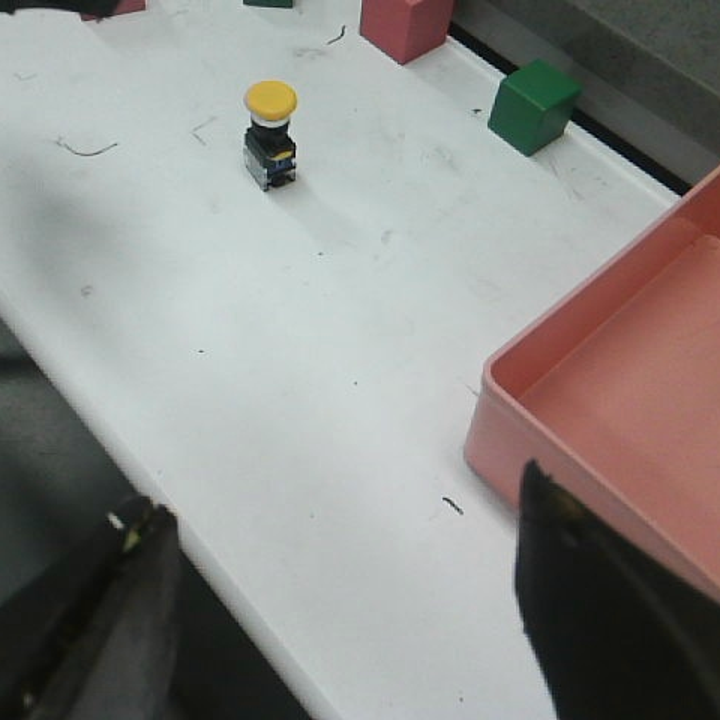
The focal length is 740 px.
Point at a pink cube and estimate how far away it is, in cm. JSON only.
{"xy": [404, 29], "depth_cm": 65.3}
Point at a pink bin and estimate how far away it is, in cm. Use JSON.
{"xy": [657, 390], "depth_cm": 49.8}
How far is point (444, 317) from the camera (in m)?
0.528
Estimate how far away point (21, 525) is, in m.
1.218
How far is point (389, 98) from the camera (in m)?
0.656
